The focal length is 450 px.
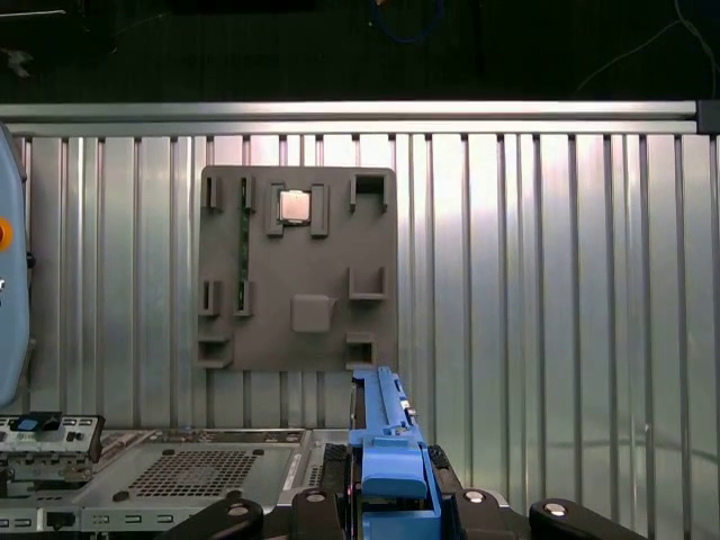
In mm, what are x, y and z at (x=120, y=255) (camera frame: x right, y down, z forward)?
(-258, -20, 476)

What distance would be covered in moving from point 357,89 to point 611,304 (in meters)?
1.050

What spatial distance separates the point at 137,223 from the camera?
1.566ft

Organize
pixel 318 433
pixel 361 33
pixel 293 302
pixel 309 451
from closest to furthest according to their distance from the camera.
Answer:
pixel 293 302 < pixel 309 451 < pixel 318 433 < pixel 361 33

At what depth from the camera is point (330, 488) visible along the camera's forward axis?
0.117 metres

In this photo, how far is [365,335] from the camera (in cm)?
44.6

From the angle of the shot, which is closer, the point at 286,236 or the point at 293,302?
the point at 293,302

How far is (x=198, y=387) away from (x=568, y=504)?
435 mm

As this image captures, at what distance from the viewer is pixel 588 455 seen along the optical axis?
0.477 meters

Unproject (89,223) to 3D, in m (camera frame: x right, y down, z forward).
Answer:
(-0.293, -0.056, 0.477)

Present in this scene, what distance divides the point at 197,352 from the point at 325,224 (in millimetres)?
181

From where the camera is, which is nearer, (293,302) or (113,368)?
(293,302)

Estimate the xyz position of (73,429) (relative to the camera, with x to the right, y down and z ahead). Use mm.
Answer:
(-226, 122, 347)

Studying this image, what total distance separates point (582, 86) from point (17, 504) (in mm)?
1547

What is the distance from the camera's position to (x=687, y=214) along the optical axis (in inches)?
19.15

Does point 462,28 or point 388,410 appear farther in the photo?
point 462,28

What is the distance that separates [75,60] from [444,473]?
63.33 inches

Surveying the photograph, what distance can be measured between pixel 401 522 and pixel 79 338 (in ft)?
1.563

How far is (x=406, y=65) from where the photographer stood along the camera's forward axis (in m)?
1.315

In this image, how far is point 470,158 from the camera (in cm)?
48.5

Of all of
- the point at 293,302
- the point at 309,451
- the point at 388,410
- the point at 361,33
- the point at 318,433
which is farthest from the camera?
the point at 361,33

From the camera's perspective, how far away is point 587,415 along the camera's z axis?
47.8 cm

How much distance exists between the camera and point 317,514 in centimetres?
10.1
